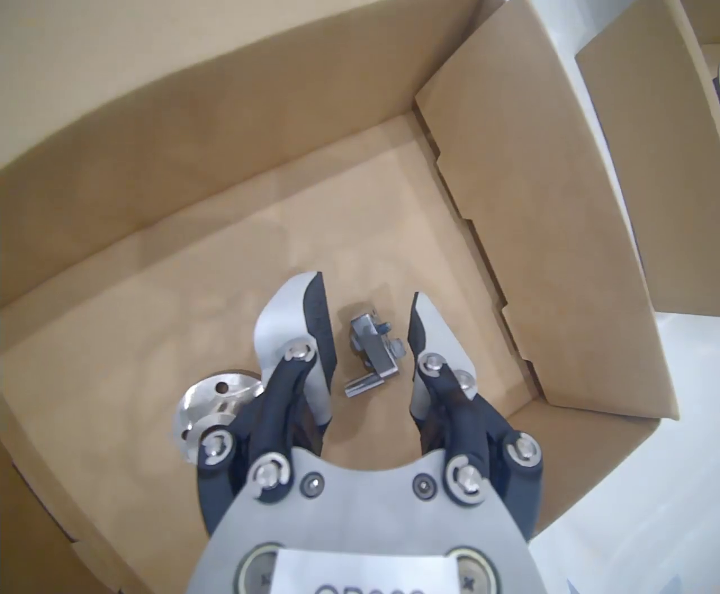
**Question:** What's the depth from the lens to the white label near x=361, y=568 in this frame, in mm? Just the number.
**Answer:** 46

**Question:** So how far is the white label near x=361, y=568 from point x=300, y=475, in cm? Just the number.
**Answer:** 2.2

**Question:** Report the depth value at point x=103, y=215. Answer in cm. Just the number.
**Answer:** 10.5

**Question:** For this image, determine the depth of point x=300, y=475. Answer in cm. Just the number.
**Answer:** 6.1

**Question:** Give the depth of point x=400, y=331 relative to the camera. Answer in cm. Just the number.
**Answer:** 15.9

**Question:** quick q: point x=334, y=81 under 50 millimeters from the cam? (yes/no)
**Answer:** no

